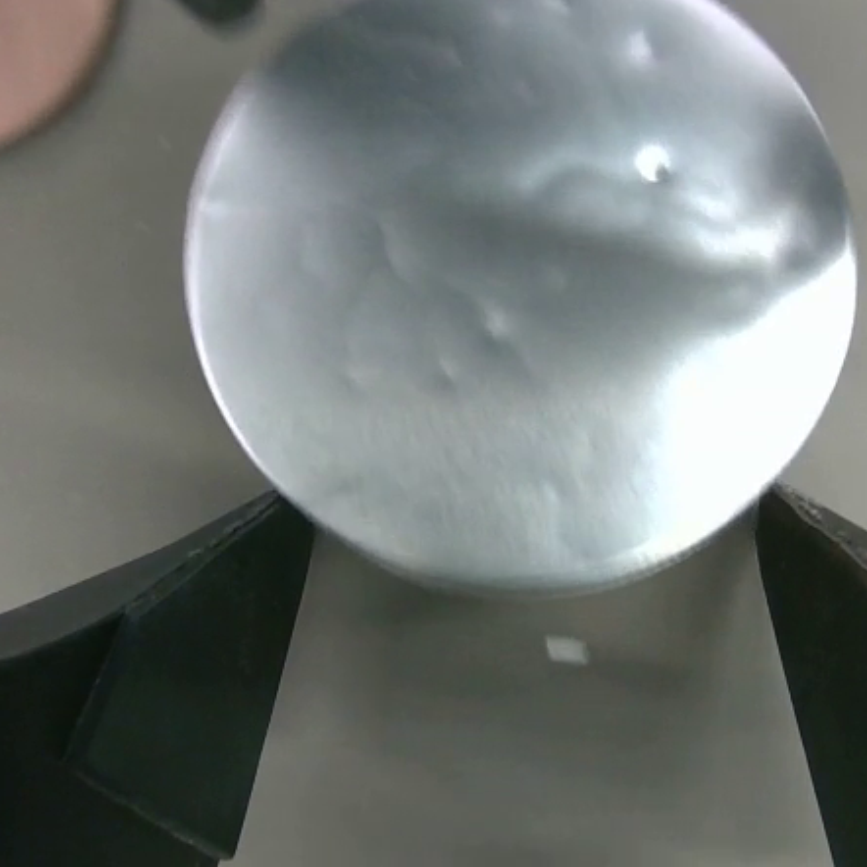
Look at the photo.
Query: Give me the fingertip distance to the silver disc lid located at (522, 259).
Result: Roughly 6.7cm.
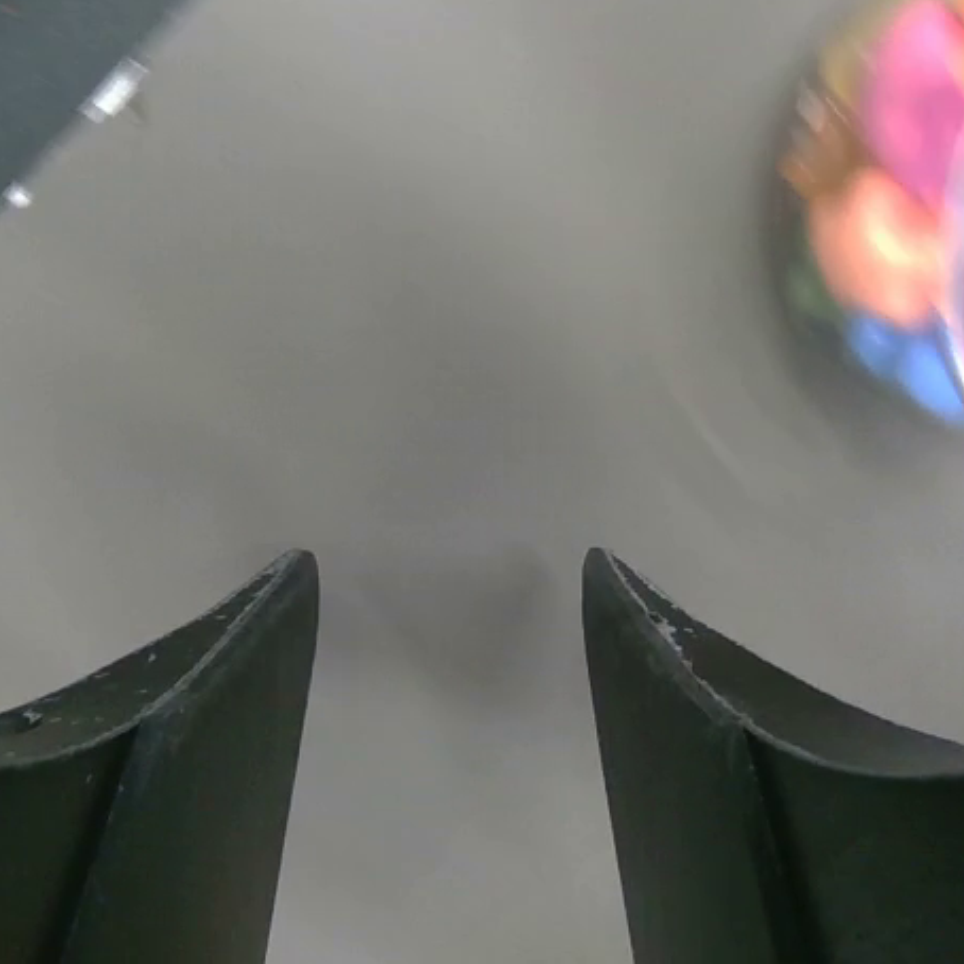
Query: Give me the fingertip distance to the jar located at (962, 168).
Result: Roughly 10.0cm.
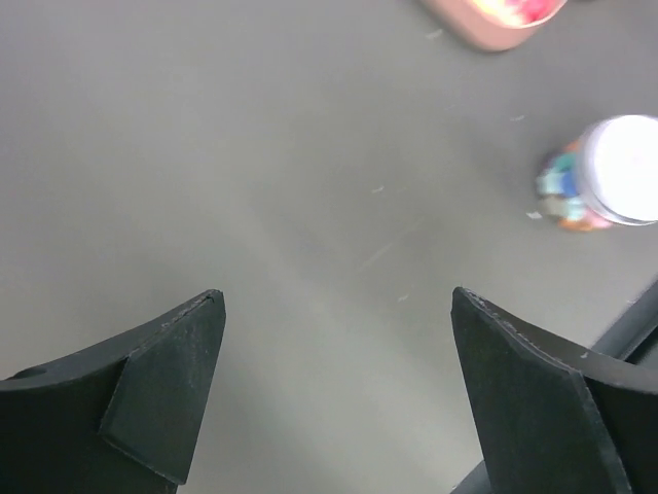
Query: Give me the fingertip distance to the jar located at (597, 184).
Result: Roughly 24.8cm.
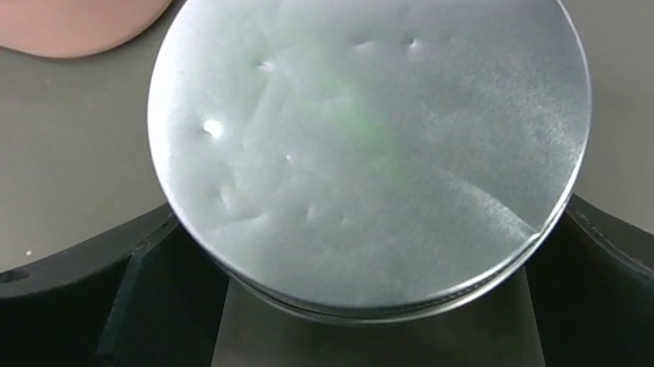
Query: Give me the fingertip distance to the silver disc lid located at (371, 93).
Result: Roughly 6.2cm.
